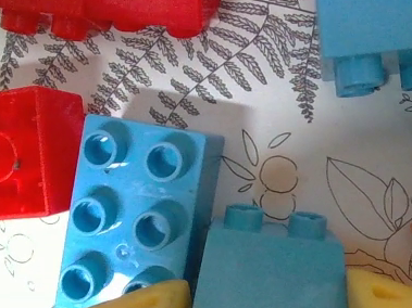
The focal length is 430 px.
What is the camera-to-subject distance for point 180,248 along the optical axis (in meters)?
0.102

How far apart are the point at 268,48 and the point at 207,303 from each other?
0.068m

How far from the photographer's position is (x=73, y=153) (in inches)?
4.57

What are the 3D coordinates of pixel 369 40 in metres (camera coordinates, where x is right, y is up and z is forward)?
(0.032, 0.022, 0.078)

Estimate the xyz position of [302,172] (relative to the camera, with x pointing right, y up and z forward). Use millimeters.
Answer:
(26, -5, 113)

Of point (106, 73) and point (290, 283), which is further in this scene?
point (106, 73)

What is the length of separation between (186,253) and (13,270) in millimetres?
65

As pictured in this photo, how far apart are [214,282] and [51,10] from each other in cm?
8.1

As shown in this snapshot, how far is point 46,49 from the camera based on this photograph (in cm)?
13.3

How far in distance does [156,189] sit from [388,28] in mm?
62

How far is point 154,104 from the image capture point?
0.405 ft

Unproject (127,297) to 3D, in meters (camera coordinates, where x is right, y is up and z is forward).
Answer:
(-0.015, -0.027, 0.084)

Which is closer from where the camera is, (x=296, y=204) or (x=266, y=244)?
(x=266, y=244)

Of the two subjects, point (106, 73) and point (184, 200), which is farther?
point (106, 73)

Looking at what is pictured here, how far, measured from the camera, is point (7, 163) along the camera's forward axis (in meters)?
0.112

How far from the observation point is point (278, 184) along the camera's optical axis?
0.376ft

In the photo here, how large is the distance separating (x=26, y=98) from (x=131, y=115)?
0.094 ft

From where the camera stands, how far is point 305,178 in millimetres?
112

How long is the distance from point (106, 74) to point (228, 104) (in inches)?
1.50

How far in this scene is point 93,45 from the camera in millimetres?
128

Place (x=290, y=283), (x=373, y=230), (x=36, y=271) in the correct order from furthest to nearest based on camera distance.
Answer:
(x=36, y=271)
(x=373, y=230)
(x=290, y=283)

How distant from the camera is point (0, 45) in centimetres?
13.7

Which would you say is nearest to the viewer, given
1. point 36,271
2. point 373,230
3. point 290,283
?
point 290,283
